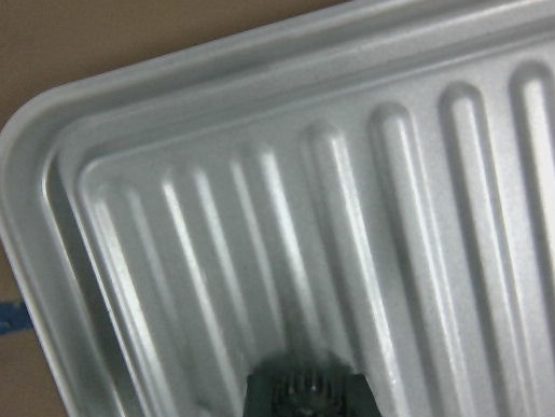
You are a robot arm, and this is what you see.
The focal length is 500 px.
* **the spot at pixel [373, 282] z distance from camera:** 6 inches
* **the spot at pixel [185, 404] z-depth:** 6 inches
* **viewer distance to the spot at pixel [223, 404]:** 6 inches
